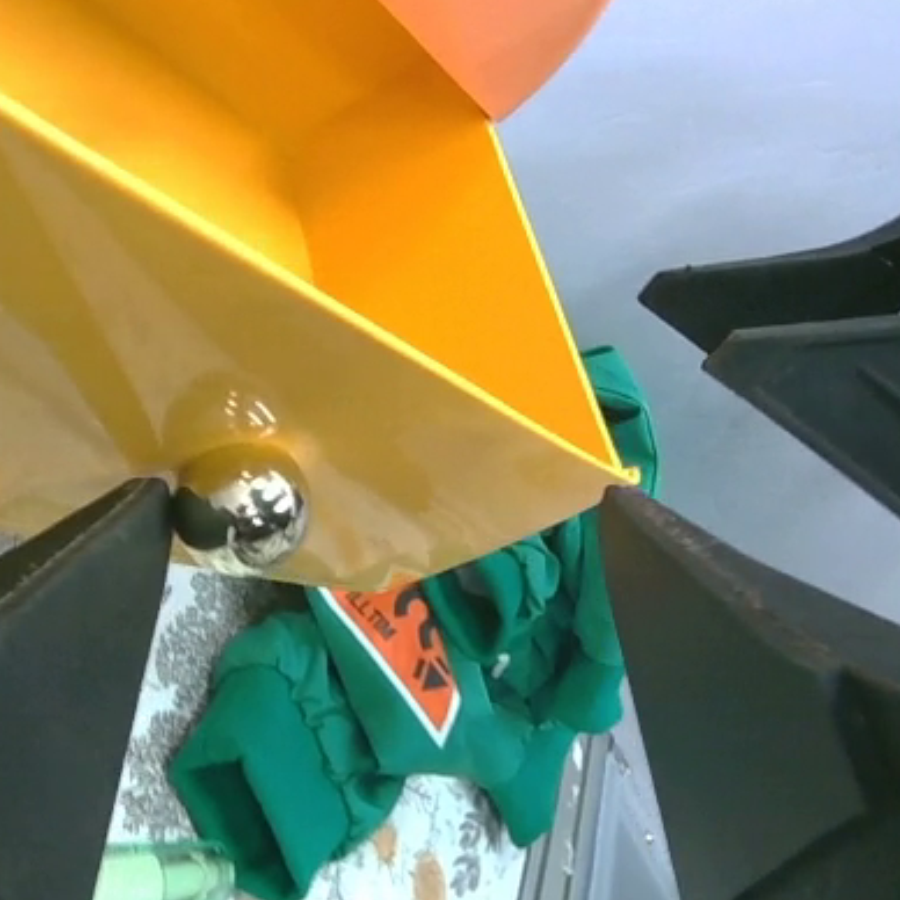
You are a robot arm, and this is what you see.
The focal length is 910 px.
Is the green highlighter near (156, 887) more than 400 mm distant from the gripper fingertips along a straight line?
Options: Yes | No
No

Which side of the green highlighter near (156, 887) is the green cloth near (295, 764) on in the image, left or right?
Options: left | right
right

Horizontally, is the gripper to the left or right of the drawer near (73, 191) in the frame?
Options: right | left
right

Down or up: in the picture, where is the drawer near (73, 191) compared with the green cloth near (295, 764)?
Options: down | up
up

